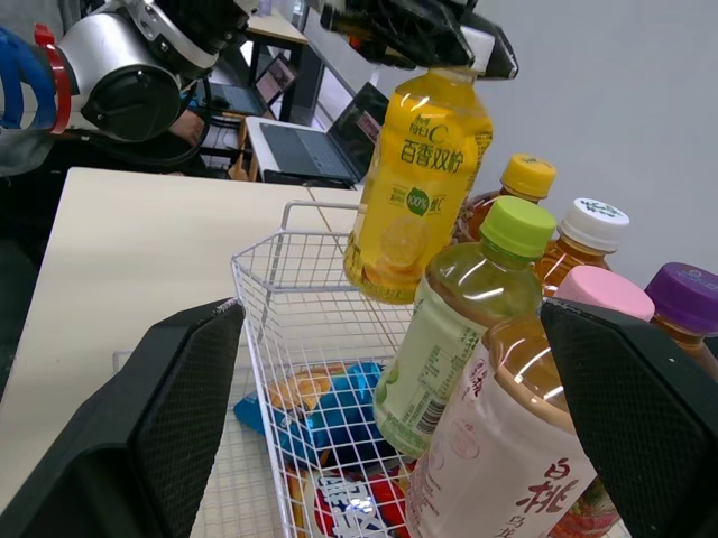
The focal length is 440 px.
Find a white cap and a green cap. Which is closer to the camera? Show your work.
White cap: at (591, 223), depth ~ 21.8 cm
Green cap: at (519, 226), depth ~ 19.1 cm
Compare the depths: 19.1 < 21.8
Answer: green cap
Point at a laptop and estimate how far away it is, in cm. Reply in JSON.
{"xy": [338, 154], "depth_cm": 120.7}
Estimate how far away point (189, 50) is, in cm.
30.3
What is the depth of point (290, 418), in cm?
30.8
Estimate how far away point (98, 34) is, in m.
0.292
